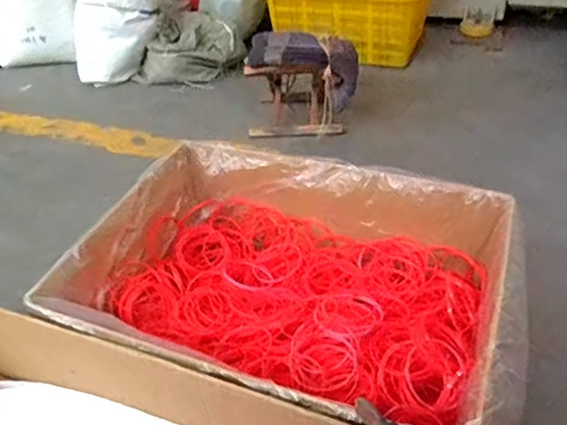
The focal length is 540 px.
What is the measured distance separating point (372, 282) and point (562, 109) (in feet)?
3.622

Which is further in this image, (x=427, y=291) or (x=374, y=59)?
(x=374, y=59)

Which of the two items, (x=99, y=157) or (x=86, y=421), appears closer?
(x=86, y=421)

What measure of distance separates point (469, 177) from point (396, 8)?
62.4cm

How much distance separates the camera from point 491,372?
0.573 meters

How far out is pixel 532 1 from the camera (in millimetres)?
1955

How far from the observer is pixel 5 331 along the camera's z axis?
69.5 cm

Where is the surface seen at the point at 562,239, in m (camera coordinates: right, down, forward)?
(0.634, 0.061, 1.220)

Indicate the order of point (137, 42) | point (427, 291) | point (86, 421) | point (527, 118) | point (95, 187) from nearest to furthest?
point (86, 421)
point (427, 291)
point (95, 187)
point (527, 118)
point (137, 42)

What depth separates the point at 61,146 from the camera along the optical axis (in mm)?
1615

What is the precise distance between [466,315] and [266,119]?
1.071m

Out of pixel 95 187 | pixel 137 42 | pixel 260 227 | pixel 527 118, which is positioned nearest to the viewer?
pixel 260 227

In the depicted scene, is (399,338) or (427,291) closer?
(399,338)

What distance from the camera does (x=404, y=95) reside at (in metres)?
1.720

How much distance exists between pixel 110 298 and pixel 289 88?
0.994 m

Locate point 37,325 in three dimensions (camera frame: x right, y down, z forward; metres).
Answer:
(-0.300, 0.138, 0.654)

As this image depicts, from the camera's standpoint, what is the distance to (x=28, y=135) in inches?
67.04

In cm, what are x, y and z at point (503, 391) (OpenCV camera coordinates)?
(23.3, 19.0, 56.9)

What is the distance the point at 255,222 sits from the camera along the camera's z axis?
1004mm

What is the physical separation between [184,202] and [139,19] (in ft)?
3.457

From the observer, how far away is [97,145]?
1.597m

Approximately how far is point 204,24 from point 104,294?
51.88 inches

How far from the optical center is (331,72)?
1.487 meters
